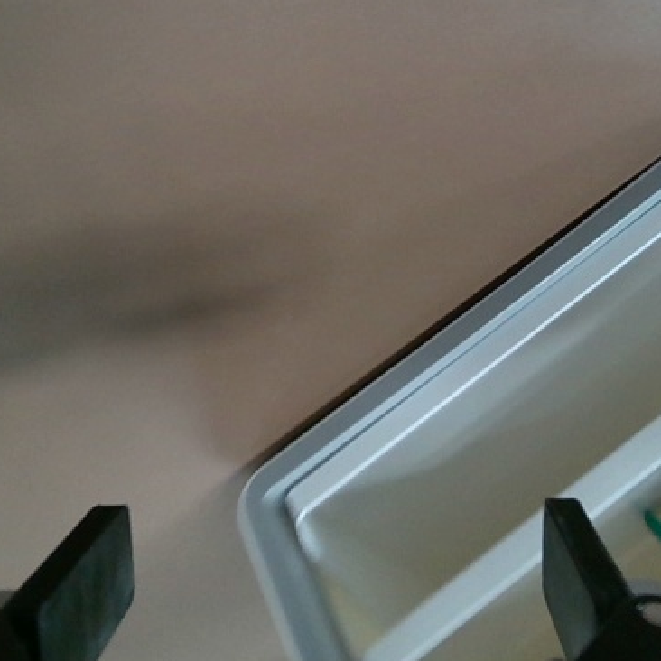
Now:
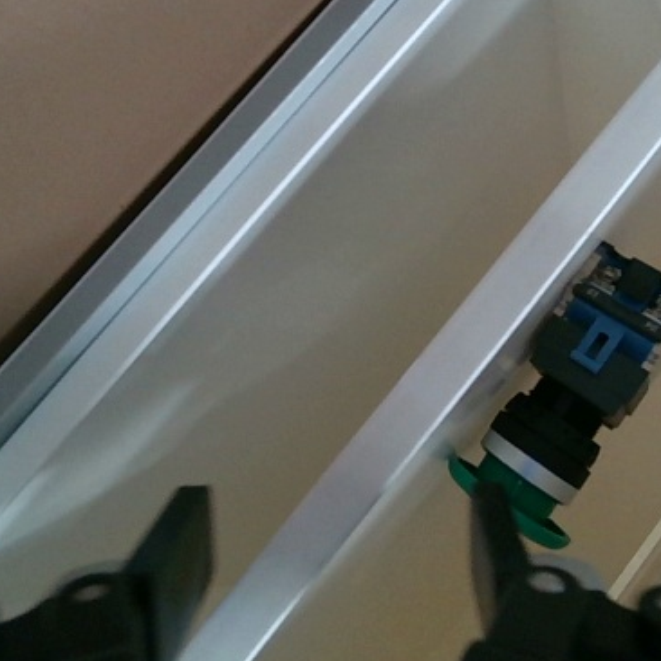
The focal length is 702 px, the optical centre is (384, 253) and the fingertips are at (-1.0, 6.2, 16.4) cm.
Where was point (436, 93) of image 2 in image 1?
out of view
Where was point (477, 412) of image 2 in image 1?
out of view
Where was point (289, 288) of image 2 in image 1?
[552, 370]
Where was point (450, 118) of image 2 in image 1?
out of view
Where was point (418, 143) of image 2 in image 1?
out of view
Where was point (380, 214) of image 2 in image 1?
[623, 331]
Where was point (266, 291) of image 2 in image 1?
[538, 370]
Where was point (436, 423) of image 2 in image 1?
[632, 483]
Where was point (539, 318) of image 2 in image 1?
out of view
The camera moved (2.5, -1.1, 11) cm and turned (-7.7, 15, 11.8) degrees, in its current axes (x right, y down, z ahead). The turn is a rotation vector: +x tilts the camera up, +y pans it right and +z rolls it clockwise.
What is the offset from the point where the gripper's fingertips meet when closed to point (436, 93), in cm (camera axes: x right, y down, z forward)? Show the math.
In image 1: out of view, so can't triangulate
Depth by eye ≈ 19.2 cm
Right of the camera = (x - centre x) * depth / focal length = (436 - 384) * 19.2 / 702 = 1.4 cm
Down from the camera = (y - centre y) * depth / focal length = (93 - 253) * 19.2 / 702 = -4.4 cm
Offset = (right, down, depth) - fingertips = (1.4, -4.4, 19.2) - (-1.0, 6.2, 16.4) = (2.4, -10.6, 2.8) cm
Would closing now pinch that exact spot? no
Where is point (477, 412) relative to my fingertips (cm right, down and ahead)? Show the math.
In image 1: out of view, so can't triangulate
Depth by eye ≈ 17.1 cm
Right of the camera = (x - centre x) * depth / focal length = (477 - 384) * 17.1 / 702 = 2.3 cm
Down from the camera = (y - centre y) * depth / focal length = (412 - 253) * 17.1 / 702 = 3.9 cm
Offset = (right, down, depth) - fingertips = (2.3, 3.9, 17.1) - (-1.0, 6.2, 16.4) = (3.3, -2.3, 0.7) cm
Would closing now pinch that exact spot? no
